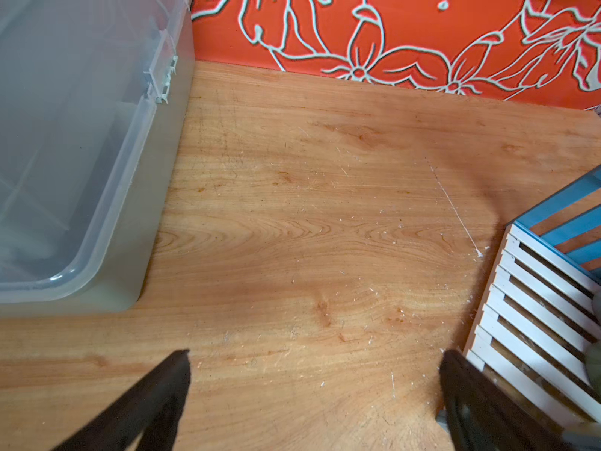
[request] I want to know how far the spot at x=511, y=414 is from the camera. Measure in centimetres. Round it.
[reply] 6
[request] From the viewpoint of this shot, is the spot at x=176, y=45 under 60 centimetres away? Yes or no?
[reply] yes
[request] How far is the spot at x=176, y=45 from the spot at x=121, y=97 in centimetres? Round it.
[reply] 13
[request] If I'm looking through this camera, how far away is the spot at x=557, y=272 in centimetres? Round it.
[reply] 35
